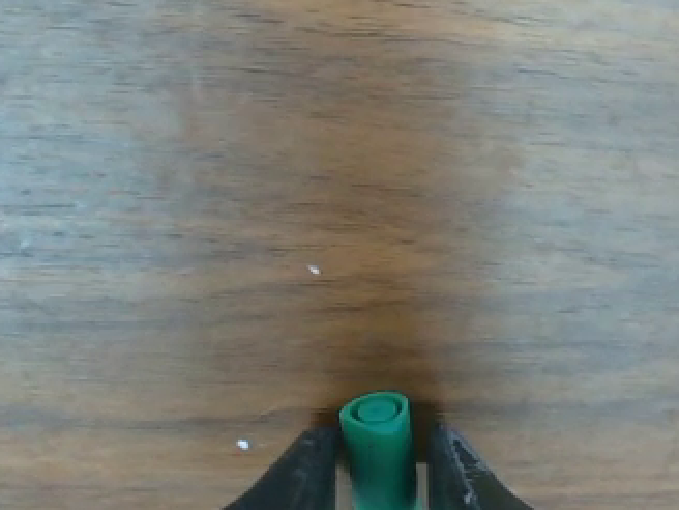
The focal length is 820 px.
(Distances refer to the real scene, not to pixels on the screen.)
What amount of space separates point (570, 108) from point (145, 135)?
2.52 inches

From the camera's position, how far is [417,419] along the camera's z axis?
0.15m

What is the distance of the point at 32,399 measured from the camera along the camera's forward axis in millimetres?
145

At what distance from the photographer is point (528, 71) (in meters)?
0.12

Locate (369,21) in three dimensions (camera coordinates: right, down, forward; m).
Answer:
(0.004, -0.033, 0.120)

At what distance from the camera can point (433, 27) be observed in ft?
0.39

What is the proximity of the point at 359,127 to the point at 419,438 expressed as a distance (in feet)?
0.19

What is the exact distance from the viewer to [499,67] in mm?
122

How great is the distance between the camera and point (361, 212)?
0.13 meters

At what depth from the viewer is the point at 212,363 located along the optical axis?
142 mm

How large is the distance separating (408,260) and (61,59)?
6.0 cm

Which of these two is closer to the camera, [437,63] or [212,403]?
[437,63]

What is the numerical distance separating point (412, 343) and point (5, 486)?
3.21 inches

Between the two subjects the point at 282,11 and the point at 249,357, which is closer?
the point at 282,11

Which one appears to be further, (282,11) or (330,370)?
(330,370)

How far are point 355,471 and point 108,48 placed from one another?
0.08m

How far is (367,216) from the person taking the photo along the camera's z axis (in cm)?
13.1

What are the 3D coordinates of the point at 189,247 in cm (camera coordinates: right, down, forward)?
(-2.4, -0.1, 13.3)

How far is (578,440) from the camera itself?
149 millimetres

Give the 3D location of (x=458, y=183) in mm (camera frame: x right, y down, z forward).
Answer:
(19, -11, 129)

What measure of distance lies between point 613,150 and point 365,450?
0.06 meters
